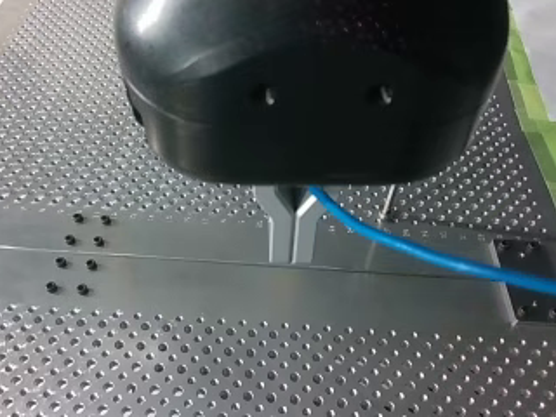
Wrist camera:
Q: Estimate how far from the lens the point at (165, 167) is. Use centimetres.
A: 63
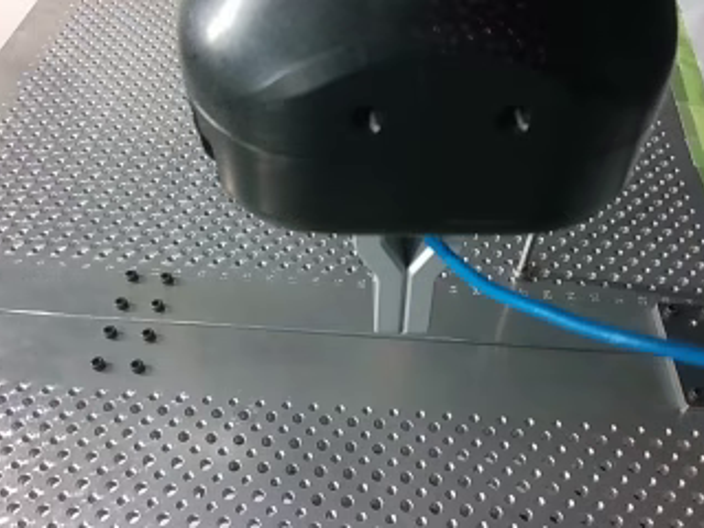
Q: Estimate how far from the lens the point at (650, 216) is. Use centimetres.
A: 64
